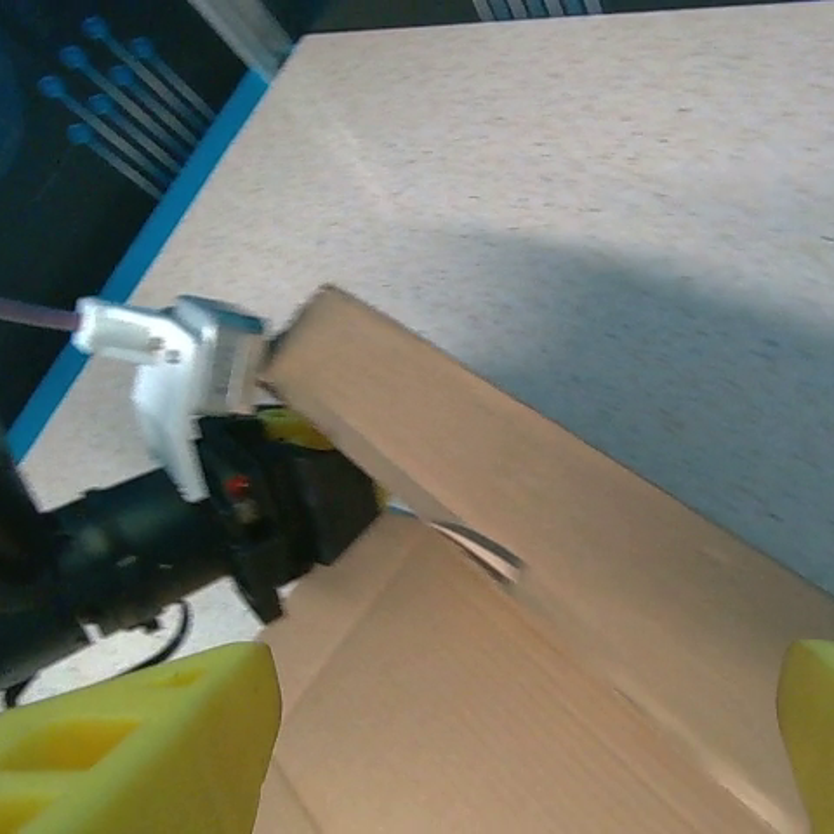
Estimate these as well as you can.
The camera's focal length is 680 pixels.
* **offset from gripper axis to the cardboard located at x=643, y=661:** right by 31 millimetres, then down by 61 millimetres
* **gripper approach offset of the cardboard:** 63 millimetres
